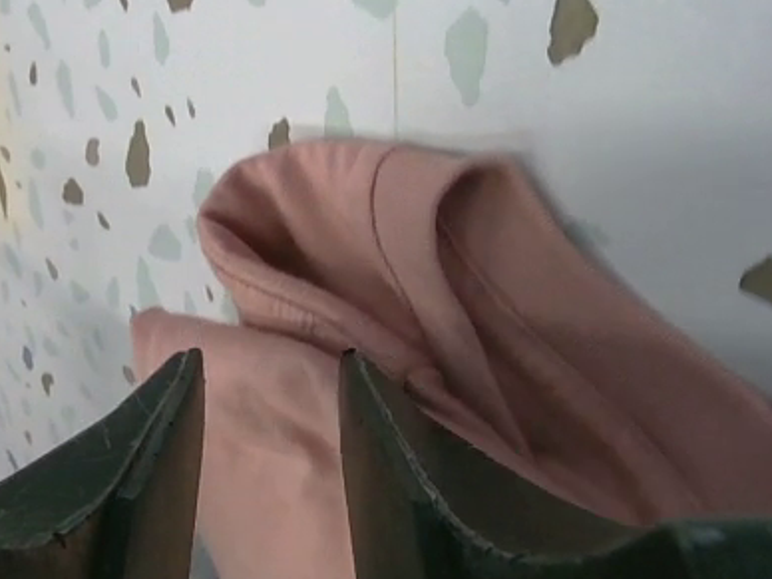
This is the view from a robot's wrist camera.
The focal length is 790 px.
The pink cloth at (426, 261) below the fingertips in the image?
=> No.
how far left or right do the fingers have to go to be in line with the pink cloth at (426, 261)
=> Right 1.2 inches.
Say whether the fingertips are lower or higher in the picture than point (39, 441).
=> Higher.
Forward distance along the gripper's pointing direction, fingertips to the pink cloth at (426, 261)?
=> Approx. 0.7 inches.
